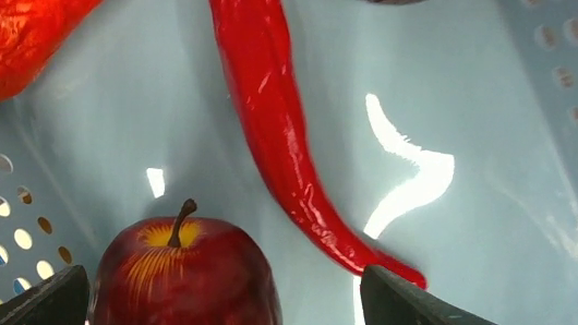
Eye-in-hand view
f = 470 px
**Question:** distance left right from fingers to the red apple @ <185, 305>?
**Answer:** left: 12 mm

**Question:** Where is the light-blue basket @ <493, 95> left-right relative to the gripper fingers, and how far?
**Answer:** right: 103 mm

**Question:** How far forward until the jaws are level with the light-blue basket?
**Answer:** 68 mm

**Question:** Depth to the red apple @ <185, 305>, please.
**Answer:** 148 mm

